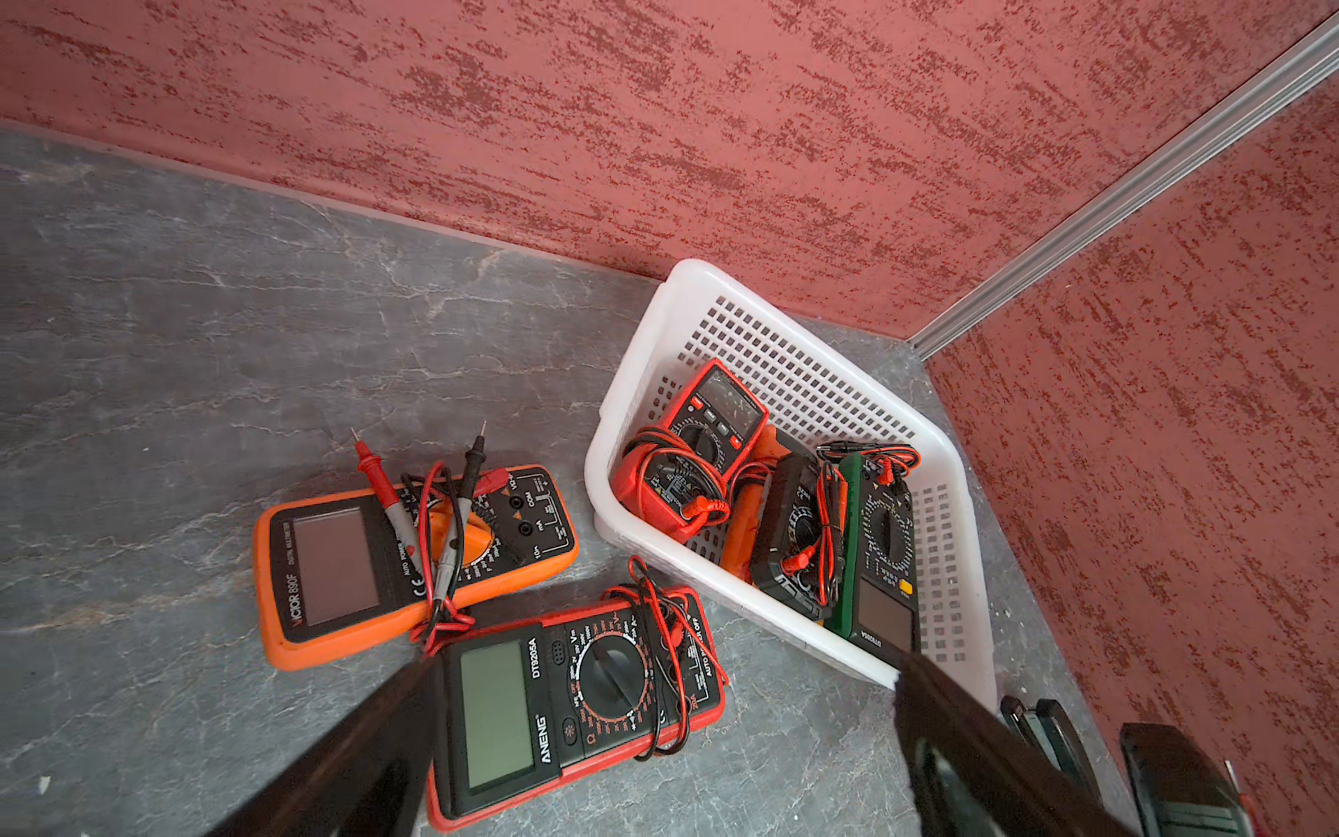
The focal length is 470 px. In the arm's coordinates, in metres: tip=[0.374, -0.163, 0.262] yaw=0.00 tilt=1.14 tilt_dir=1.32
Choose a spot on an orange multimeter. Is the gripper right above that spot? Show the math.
Orange multimeter: pixel (400, 563)
Where the gripper would land: (476, 733)
Gap right in the picture ≈ -0.060 m
Gap up in the picture ≈ 0.074 m
Picture right, in the arm's axes = (cos(yaw), sin(yaw)) = (cos(0.00), sin(0.00)) = (1.000, 0.000)
Picture up, in the arm's axes = (-sin(yaw), cos(yaw)) = (0.000, 1.000)
Move = gap right × picture right + gap up × picture up = -0.060 × (1.000, 0.000) + 0.074 × (0.000, 1.000) = (-0.060, 0.074) m
Goal = tip + move = (0.374, -0.163) + (-0.060, 0.074) = (0.314, -0.089) m
Distance to move = √((-0.060)² + 0.074²) = 0.095 m
Lined up (within 0.02 m)? 0.095 ≥ 0.02, so no
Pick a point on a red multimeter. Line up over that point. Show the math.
Red multimeter: pixel (580, 697)
Where the gripper would land: (476, 733)
Gap right in the picture ≈ 0.057 m
Gap up in the picture ≈ 0.018 m
Picture right, in the arm's axes = (cos(yaw), sin(yaw)) = (cos(0.00), sin(0.00)) = (1.000, 0.000)
Picture up, in the arm's axes = (-sin(yaw), cos(yaw)) = (0.000, 1.000)
Move = gap right × picture right + gap up × picture up = 0.057 × (1.000, 0.000) + 0.018 × (0.000, 1.000) = (0.057, 0.018) m
Goal = tip + move = (0.374, -0.163) + (0.057, 0.018) = (0.431, -0.145) m
Distance to move = √(0.057² + 0.018²) = 0.060 m
Lined up to begin with (within 0.02 m)? 0.060 ≥ 0.02, so no
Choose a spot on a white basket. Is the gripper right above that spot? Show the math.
White basket: pixel (602, 450)
Where the gripper would land: (476, 733)
Gap right in the picture ≈ 0.033 m
Gap up in the picture ≈ 0.135 m
Picture right, in the arm's axes = (cos(yaw), sin(yaw)) = (cos(0.00), sin(0.00)) = (1.000, 0.000)
Picture up, in the arm's axes = (-sin(yaw), cos(yaw)) = (0.000, 1.000)
Move = gap right × picture right + gap up × picture up = 0.033 × (1.000, 0.000) + 0.135 × (0.000, 1.000) = (0.033, 0.135) m
Goal = tip + move = (0.374, -0.163) + (0.033, 0.135) = (0.407, -0.028) m
Distance to move = √(0.033² + 0.135²) = 0.139 m
Lined up (within 0.02 m)? 0.139 ≥ 0.02, so no
